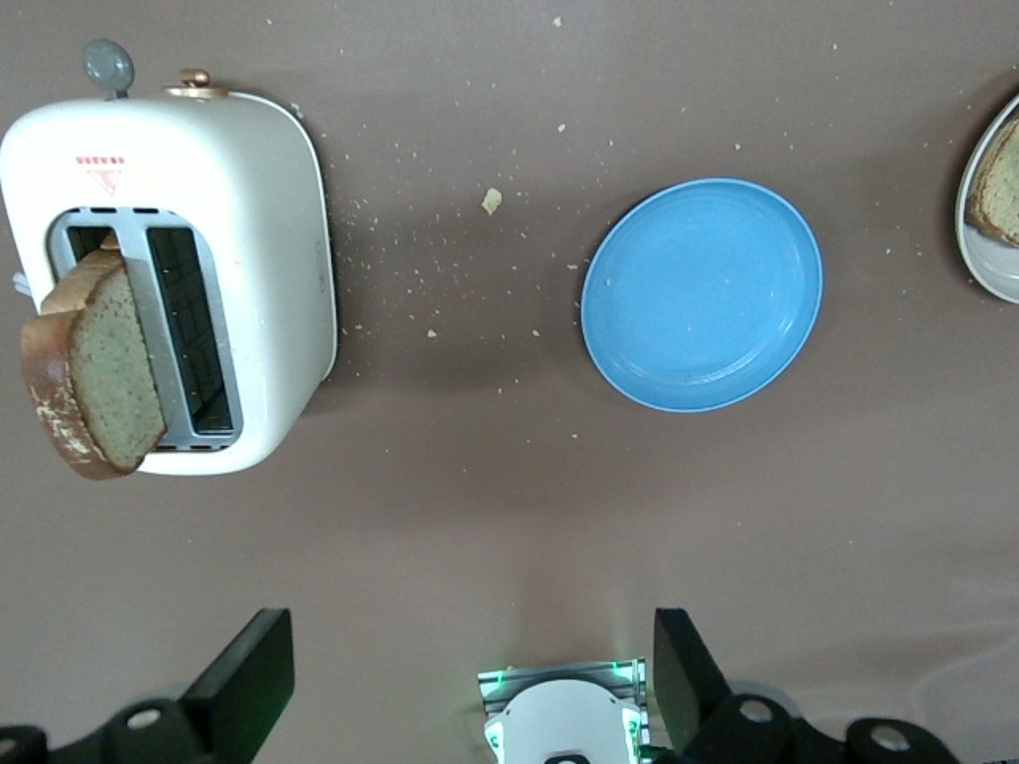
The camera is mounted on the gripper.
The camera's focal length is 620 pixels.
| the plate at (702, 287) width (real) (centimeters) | 19.8 |
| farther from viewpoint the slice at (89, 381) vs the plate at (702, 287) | plate |
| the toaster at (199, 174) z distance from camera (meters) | 0.318 |
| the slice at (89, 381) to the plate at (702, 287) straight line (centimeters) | 43.1 |
